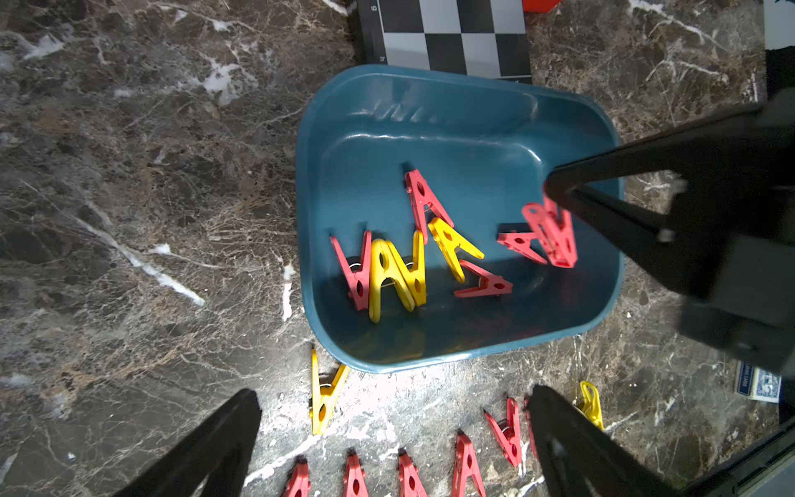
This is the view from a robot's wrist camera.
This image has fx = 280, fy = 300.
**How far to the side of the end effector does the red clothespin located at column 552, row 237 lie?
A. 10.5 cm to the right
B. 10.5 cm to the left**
A

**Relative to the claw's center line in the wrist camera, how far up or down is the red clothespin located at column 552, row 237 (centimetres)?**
0.9 cm up

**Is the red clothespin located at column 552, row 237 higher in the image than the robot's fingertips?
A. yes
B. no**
A

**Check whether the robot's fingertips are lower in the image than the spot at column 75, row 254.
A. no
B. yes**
B

